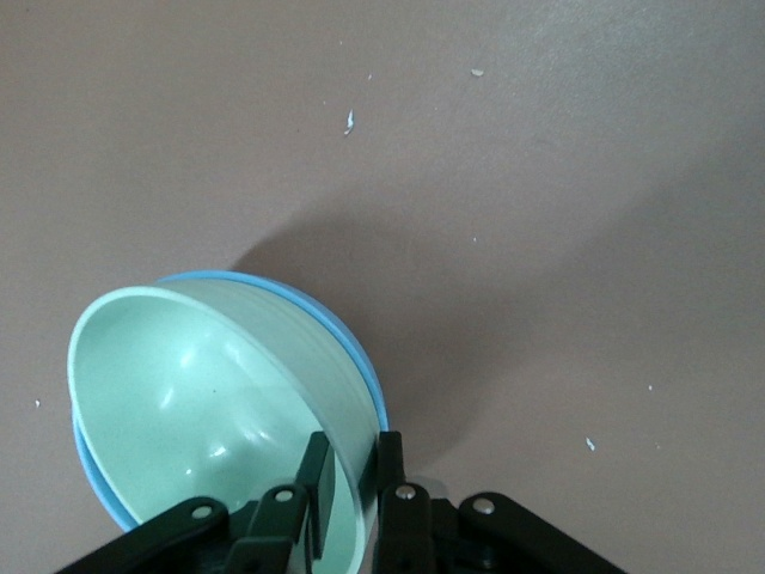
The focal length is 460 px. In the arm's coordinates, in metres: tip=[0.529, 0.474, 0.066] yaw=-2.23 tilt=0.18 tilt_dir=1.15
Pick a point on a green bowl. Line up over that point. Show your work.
Green bowl: at (206, 382)
Spot straight below the gripper: (385, 390)
Gap right in the picture ≈ -0.077 m
Gap up in the picture ≈ 0.011 m
Picture right, in the arm's axes = (cos(yaw), sin(yaw)) = (cos(-2.23), sin(-2.23)) = (-0.612, -0.790)
Picture up, in the arm's axes = (-sin(yaw), cos(yaw)) = (0.790, -0.612)
Move = gap right × picture right + gap up × picture up = -0.077 × (-0.612, -0.790) + 0.011 × (0.790, -0.612) = (0.056, 0.054) m
Target = tip + move = (0.529, 0.474) + (0.056, 0.054) = (0.585, 0.528) m
Distance to move = √(0.056² + 0.054²) = 0.078 m
Lined up before moving (within 0.02 m)? 0.078 ≥ 0.02, so no
